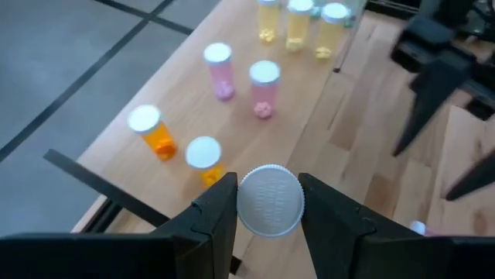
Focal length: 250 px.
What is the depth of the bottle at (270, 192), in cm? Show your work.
True size ≈ 2.7 cm
Edges: (270, 164), (270, 236)
Apparent size = 236 − 164 = 72 px
Depth = focal length × true size ÷ apparent size = 250 × 2.7 ÷ 72 = 9.4 cm
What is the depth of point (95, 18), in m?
1.938
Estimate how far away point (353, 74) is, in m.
0.492
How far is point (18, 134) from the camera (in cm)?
145.2
